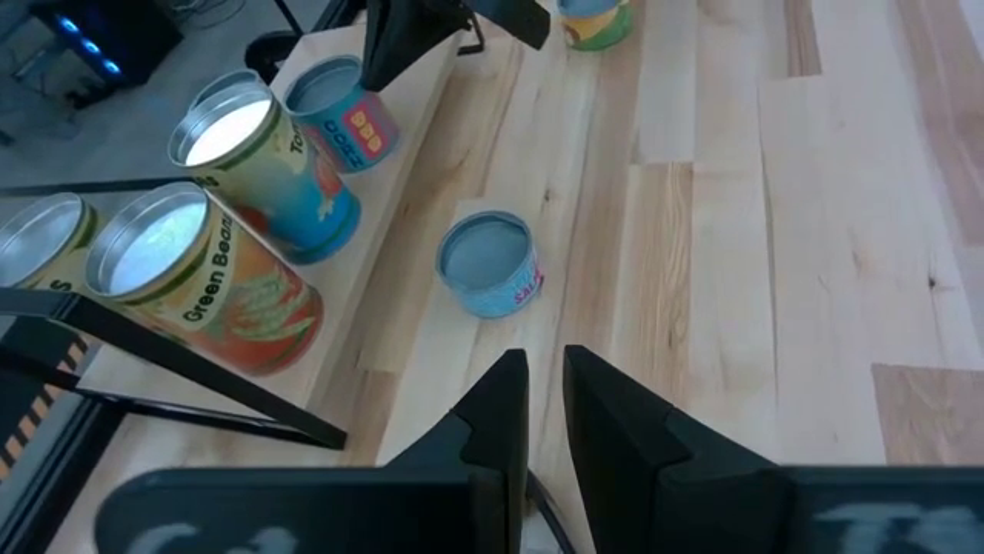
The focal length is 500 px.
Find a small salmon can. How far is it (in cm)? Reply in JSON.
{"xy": [340, 113], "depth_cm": 34.4}
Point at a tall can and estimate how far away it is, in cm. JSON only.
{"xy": [243, 151], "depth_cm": 26.9}
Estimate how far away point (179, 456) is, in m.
0.34
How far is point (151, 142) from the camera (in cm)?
215.3
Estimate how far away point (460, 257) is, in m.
0.34
